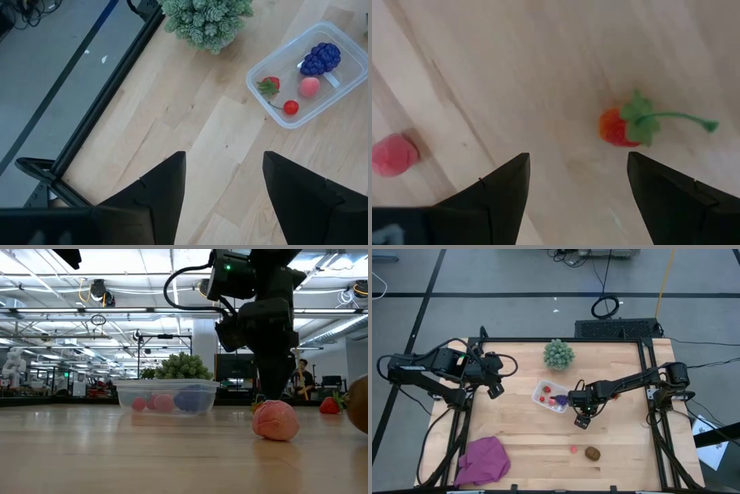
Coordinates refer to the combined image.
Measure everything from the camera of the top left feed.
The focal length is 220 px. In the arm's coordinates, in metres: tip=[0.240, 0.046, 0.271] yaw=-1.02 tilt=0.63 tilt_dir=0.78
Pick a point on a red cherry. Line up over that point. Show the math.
Red cherry: at (290, 107)
Where the gripper would land: (239, 177)
Error right in the image ≈ 0.090 m
Error up in the image ≈ 0.112 m
Image right, in the arm's axes = (cos(yaw), sin(yaw)) = (cos(-1.02), sin(-1.02)) = (0.523, -0.852)
Image up, in the arm's axes = (-sin(yaw), cos(yaw)) = (0.852, 0.523)
Move = error right × image right + error up × image up = 0.090 × (0.523, -0.852) + 0.112 × (0.852, 0.523) = (0.142, -0.018) m
Target = tip + move = (0.240, 0.046) + (0.142, -0.018) = (0.382, 0.028) m
Distance to move = √(0.142² + (-0.018)²) = 0.143 m
Lined up already (within 0.02 m)? 0.143 ≥ 0.02, so no
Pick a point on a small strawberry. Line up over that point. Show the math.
Small strawberry: at (268, 86)
Where the gripper would land: (239, 177)
Error right in the image ≈ 0.056 m
Error up in the image ≈ 0.150 m
Image right, in the arm's axes = (cos(yaw), sin(yaw)) = (cos(-1.02), sin(-1.02)) = (0.523, -0.852)
Image up, in the arm's axes = (-sin(yaw), cos(yaw)) = (0.852, 0.523)
Move = error right × image right + error up × image up = 0.056 × (0.523, -0.852) + 0.150 × (0.852, 0.523) = (0.157, 0.031) m
Target = tip + move = (0.240, 0.046) + (0.157, 0.031) = (0.397, 0.077) m
Distance to move = √(0.157² + 0.031²) = 0.160 m
Lined up already (within 0.02 m)? 0.160 ≥ 0.02, so no
